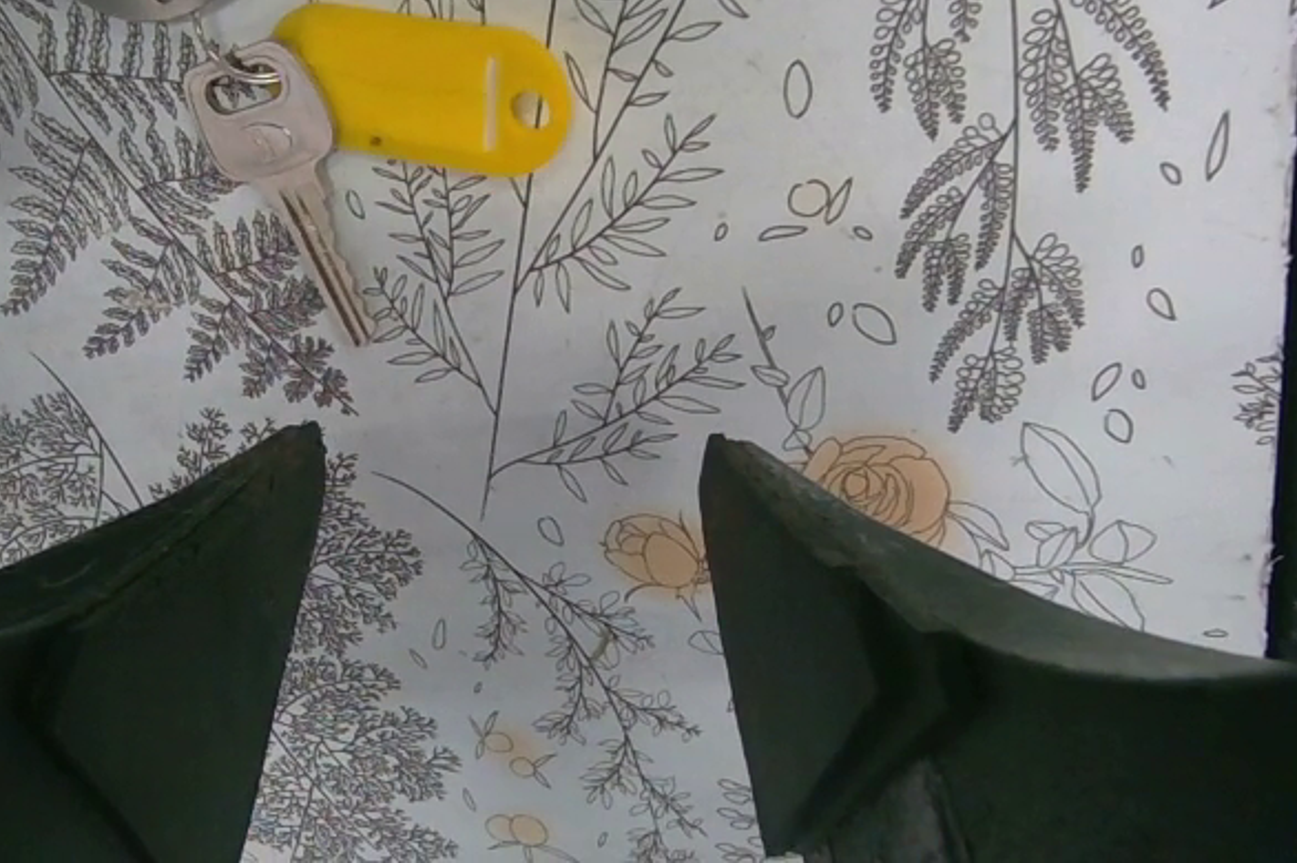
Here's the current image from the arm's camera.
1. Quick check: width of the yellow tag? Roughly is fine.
roughly 21 millimetres
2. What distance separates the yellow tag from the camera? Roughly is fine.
Around 140 millimetres.
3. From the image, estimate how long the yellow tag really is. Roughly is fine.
I make the yellow tag about 40 millimetres.
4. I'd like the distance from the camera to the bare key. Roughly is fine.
Maybe 155 millimetres.
